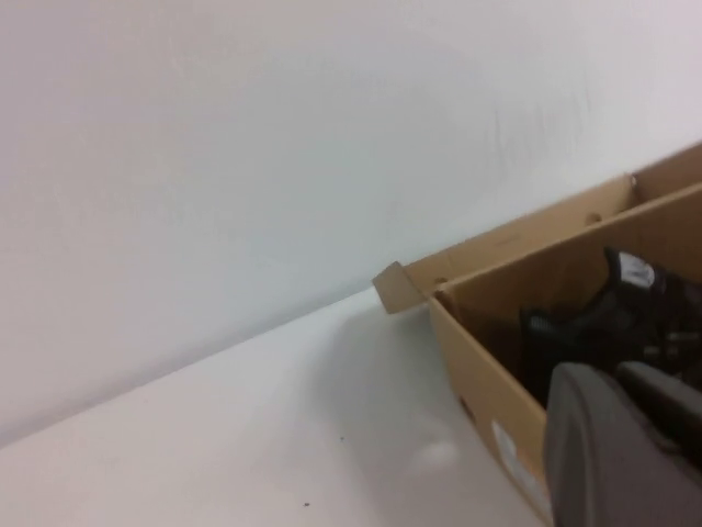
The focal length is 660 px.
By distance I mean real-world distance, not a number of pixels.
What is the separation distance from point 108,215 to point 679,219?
20.24 inches

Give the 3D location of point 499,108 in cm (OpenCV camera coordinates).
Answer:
(16.5, -18.4, 72.4)

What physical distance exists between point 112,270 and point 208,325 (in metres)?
0.126

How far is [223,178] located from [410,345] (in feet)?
0.837

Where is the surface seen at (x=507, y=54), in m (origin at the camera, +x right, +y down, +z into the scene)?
(0.166, -0.232, 0.694)

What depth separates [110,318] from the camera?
0.711m

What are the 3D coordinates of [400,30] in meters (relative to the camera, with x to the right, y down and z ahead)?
(0.052, -0.240, 0.647)

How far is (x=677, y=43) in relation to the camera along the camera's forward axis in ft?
2.472

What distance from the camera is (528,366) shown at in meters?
0.518

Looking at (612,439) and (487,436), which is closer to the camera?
(612,439)

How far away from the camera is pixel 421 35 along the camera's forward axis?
0.656 m

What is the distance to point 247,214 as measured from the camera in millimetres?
698

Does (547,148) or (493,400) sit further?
(547,148)

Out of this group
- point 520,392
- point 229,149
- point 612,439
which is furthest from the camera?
point 229,149

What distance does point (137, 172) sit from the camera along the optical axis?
641 mm

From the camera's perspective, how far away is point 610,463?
0.256 feet

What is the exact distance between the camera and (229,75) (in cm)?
62.1

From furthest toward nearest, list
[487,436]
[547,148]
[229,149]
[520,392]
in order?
[547,148] → [229,149] → [487,436] → [520,392]

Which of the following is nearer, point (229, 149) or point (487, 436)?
point (487, 436)

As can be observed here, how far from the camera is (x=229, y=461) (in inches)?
24.30

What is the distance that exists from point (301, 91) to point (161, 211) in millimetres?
182

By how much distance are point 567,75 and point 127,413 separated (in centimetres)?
60.5

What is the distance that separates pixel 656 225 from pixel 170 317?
49.1 centimetres
